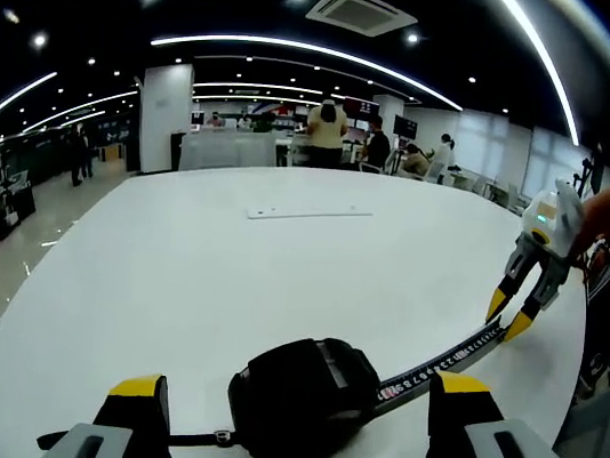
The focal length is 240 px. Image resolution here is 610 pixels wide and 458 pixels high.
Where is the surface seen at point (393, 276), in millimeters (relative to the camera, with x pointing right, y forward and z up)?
(128, 330, -68)

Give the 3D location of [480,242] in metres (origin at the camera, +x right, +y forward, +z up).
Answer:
(0.465, 0.523, -0.021)

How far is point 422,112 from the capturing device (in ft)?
20.813

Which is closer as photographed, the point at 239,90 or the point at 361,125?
the point at 361,125

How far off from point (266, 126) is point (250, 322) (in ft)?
12.314

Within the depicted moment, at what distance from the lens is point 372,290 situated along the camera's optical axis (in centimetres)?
29.4

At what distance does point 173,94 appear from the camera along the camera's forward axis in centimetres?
450.1

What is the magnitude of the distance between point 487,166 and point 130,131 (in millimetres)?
8621

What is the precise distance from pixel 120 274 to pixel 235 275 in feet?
0.569

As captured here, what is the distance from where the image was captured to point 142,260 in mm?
299

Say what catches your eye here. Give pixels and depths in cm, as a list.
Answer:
- black tape measure case [302,401]: 8.6 cm
- white power strip [306,211]: 53.9 cm

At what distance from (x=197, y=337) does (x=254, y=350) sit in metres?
0.058

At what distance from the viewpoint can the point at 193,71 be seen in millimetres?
4673

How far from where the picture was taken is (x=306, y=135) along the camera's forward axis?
10.304 feet

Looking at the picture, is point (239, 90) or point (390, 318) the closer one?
point (390, 318)

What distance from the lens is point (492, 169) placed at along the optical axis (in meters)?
4.491

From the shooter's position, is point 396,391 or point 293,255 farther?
point 293,255

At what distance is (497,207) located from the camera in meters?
1.202
